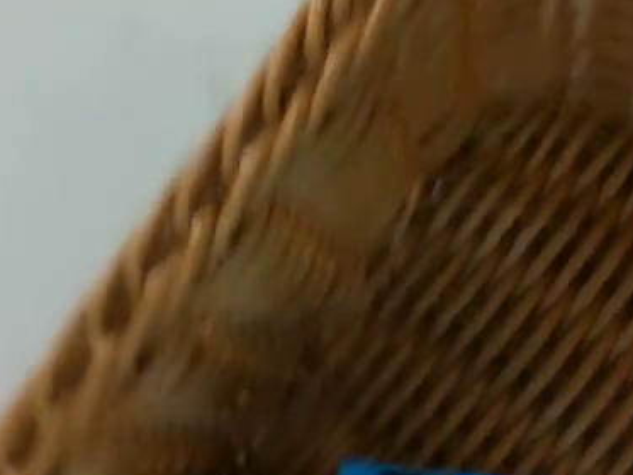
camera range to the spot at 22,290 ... 0.23 m
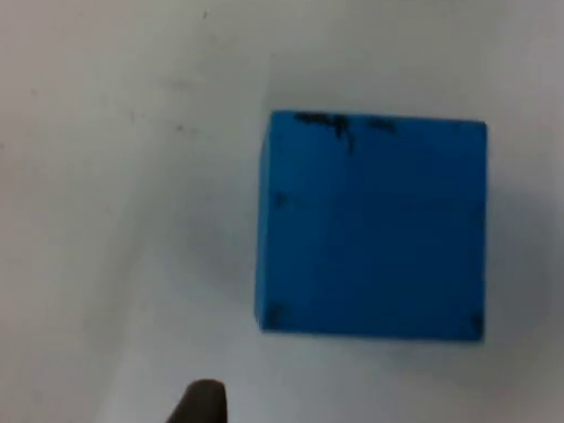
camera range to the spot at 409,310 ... 0.15 m
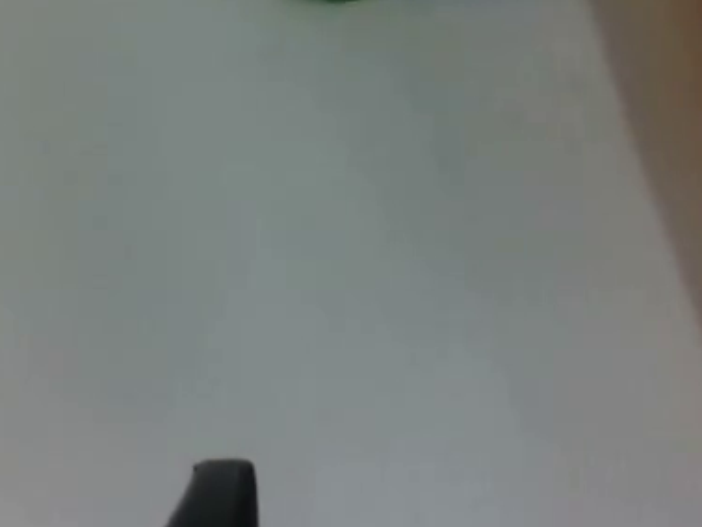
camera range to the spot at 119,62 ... 0.34 m
